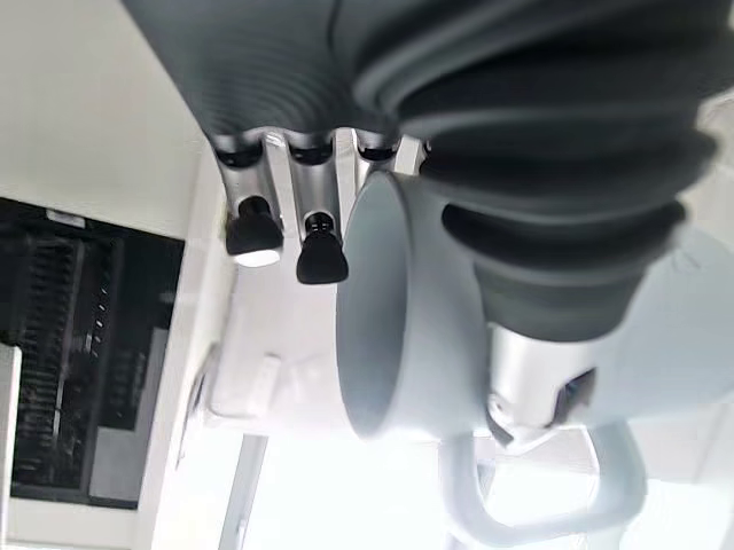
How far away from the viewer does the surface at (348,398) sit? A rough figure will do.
I'd say 16 cm.
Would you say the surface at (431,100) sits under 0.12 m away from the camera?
Yes
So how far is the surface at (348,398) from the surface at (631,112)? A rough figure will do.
It comes to 14 cm.
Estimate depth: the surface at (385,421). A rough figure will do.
Roughly 10 cm.
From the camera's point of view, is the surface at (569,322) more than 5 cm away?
Yes
